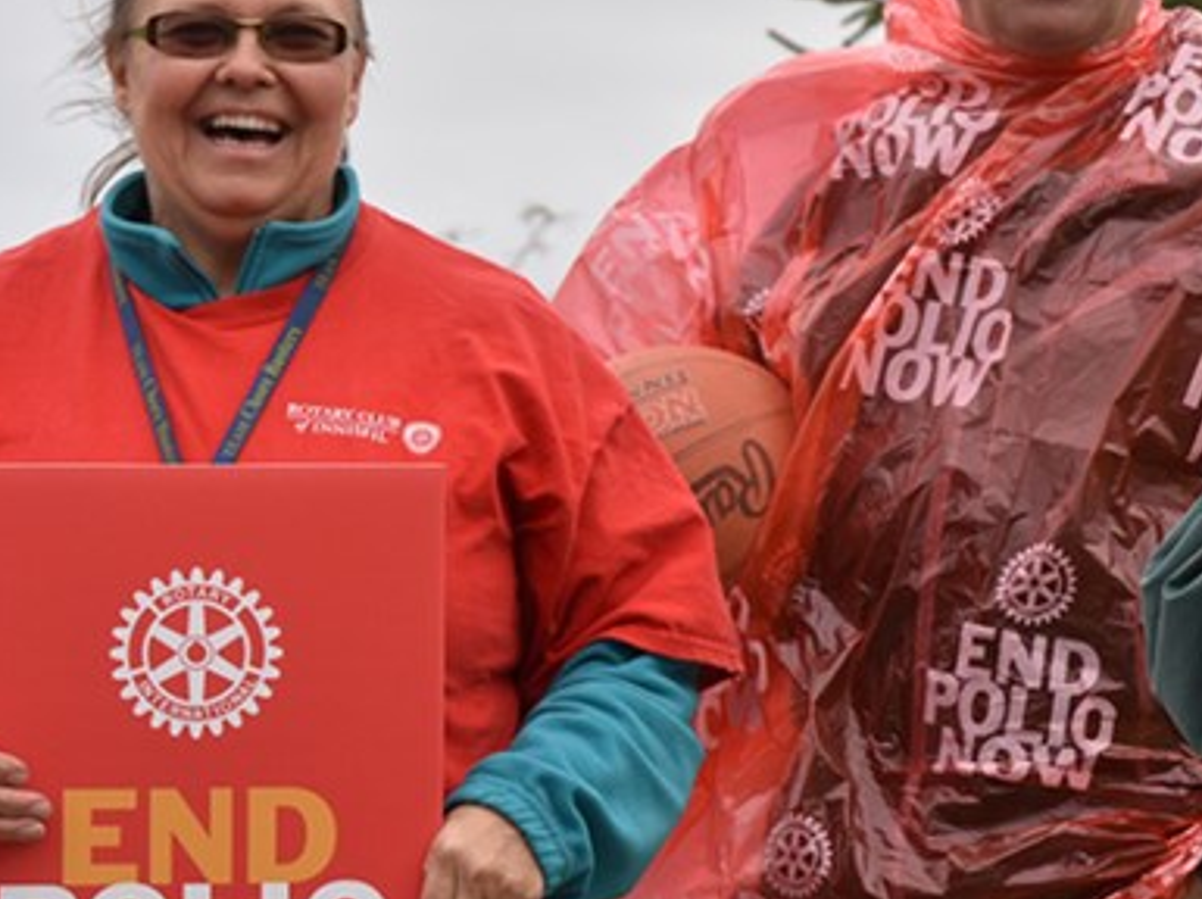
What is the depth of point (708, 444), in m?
4.21
